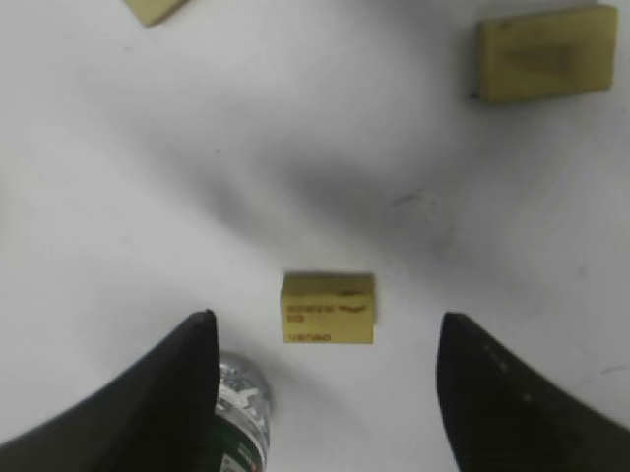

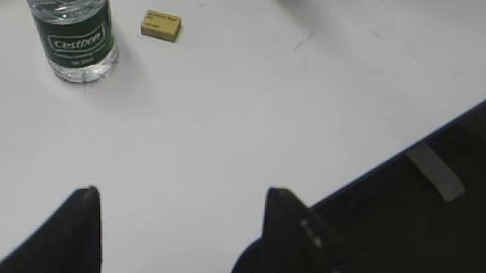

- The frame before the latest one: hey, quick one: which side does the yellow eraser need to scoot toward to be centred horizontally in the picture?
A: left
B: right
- A
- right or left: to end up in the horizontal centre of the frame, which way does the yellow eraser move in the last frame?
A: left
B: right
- B
